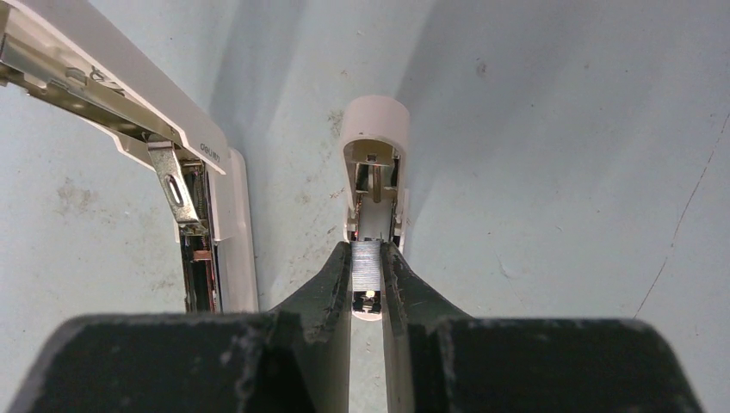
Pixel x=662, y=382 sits 0.03 m from the camera.
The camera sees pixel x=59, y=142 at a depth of 0.19 m.
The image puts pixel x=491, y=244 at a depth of 0.18 m.
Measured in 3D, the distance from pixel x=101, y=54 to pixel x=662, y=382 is 0.13 m.
